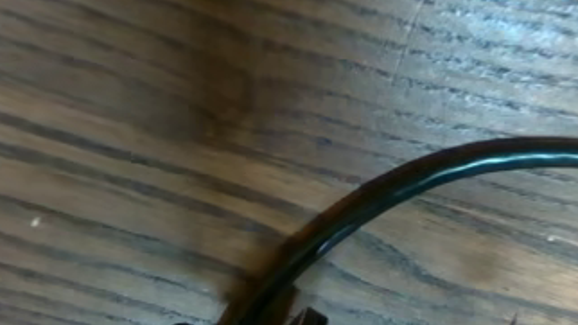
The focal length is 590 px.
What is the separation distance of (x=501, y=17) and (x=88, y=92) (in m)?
0.071

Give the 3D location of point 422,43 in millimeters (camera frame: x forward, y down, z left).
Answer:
(96, -20, -23)

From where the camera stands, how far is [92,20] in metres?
0.100

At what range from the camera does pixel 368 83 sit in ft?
0.325

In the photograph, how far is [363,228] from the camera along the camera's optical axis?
106mm

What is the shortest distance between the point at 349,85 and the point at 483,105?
0.077 ft

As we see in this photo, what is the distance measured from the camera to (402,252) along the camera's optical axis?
0.350ft

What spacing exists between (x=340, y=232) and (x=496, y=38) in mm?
43

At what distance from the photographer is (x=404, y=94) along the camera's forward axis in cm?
9.9

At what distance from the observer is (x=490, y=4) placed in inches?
3.68

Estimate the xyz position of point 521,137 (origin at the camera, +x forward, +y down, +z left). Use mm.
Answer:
(99, -4, -41)

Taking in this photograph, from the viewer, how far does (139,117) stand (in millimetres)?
104

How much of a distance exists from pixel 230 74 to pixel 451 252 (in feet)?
0.168

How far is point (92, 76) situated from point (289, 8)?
0.035 meters

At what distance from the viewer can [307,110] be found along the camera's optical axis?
101 millimetres

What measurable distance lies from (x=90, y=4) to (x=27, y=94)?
1.9 cm

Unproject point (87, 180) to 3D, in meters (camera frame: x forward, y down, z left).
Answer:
(0.108, 0.003, 0.035)

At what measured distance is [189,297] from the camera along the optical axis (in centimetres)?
11.3
